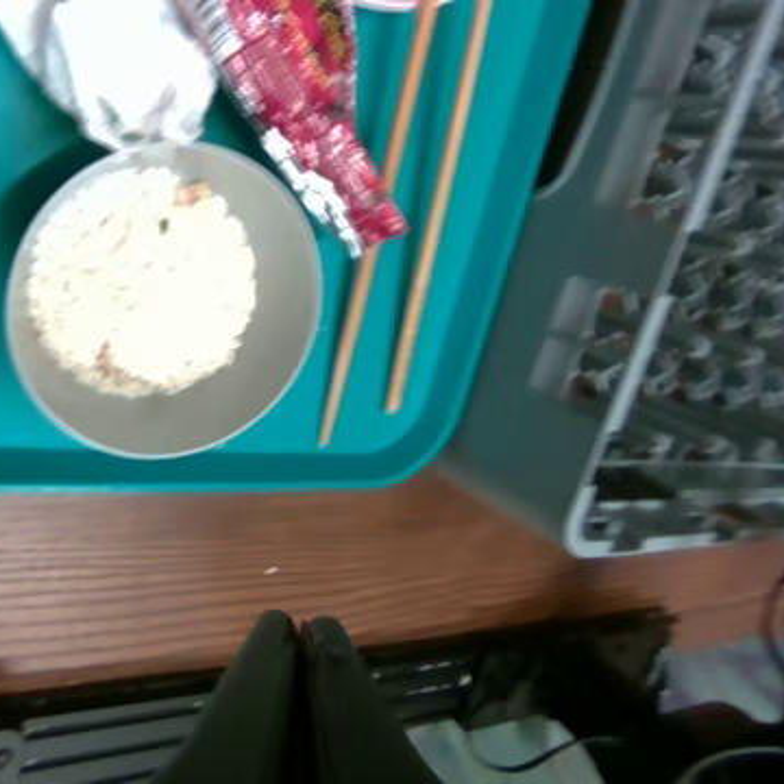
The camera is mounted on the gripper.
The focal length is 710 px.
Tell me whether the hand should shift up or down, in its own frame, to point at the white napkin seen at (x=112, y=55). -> up
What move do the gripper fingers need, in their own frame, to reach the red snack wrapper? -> 0.007 meters to the left; 0.074 meters up; 0.222 meters forward
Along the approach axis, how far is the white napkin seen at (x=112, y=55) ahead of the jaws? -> roughly 0.197 meters
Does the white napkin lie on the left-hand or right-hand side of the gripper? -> left
